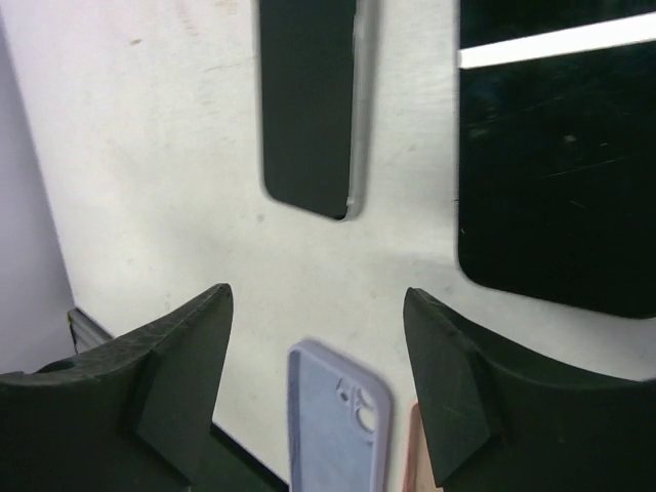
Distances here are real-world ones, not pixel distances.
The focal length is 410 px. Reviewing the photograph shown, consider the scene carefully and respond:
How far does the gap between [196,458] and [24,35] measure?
0.597 m

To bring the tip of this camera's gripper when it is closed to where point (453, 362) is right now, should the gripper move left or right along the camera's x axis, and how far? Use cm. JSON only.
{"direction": "right", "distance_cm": 3.3}

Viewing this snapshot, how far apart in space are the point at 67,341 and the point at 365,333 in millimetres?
711

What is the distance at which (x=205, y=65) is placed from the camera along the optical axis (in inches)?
10.11

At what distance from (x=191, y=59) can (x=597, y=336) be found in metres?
0.272

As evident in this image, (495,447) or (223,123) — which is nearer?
(495,447)

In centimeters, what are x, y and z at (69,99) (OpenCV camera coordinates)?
(-28.4, -16.0, 44.2)

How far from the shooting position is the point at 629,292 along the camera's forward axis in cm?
12.6

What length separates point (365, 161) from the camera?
190mm

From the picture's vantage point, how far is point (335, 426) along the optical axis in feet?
0.840

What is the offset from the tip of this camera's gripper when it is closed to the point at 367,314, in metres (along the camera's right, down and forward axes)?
(0.025, 0.018, 0.065)

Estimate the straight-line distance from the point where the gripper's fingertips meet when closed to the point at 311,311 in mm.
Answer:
100

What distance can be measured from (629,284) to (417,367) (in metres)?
0.072

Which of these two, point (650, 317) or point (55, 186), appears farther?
point (55, 186)

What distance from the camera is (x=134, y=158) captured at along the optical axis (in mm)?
365

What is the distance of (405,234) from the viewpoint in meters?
0.186

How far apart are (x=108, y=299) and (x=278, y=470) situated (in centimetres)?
34.2

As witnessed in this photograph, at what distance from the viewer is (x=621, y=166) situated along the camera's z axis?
0.119 meters

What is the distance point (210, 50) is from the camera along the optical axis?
250 mm

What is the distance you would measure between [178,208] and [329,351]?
0.177 m

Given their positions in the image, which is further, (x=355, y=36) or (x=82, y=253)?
(x=82, y=253)

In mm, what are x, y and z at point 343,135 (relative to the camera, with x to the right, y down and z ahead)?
(8, -51, 189)

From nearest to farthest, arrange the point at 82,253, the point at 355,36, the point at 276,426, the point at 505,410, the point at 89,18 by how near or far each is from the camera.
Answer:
the point at 505,410
the point at 355,36
the point at 276,426
the point at 89,18
the point at 82,253

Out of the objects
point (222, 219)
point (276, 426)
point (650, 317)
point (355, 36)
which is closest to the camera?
point (650, 317)

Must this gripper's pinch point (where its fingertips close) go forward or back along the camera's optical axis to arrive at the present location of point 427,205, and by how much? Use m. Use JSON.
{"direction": "forward", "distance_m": 0.025}

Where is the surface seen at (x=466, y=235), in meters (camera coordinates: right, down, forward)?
(0.056, -0.004, 0.160)

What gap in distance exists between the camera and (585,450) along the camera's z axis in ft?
0.172
